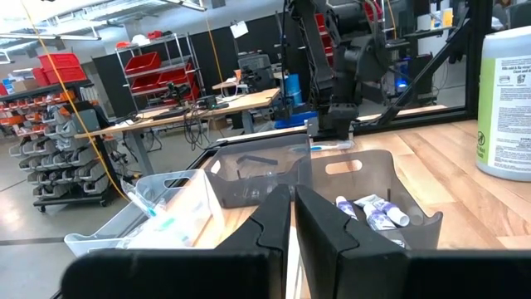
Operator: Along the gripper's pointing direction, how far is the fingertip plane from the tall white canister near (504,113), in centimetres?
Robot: Looks like 28.4 centimetres.
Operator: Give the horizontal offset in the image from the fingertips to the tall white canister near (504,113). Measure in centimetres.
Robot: It comes to 33.0 centimetres right.
